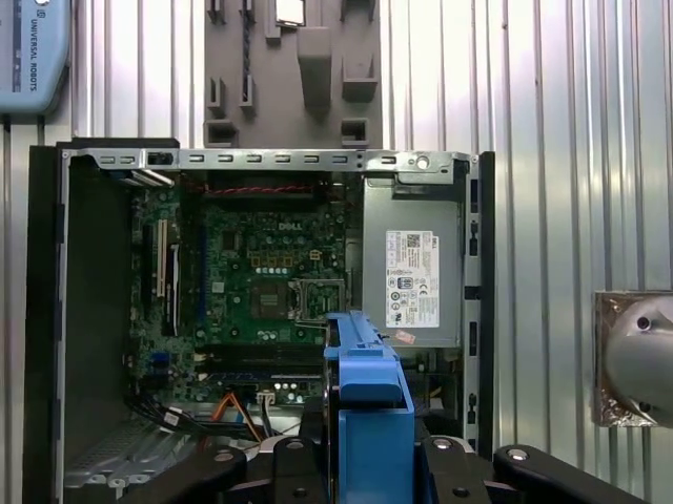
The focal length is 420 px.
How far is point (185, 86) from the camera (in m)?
0.50
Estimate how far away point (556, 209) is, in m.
0.50
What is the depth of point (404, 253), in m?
0.33
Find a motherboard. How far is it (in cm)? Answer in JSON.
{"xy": [237, 286], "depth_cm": 47.1}
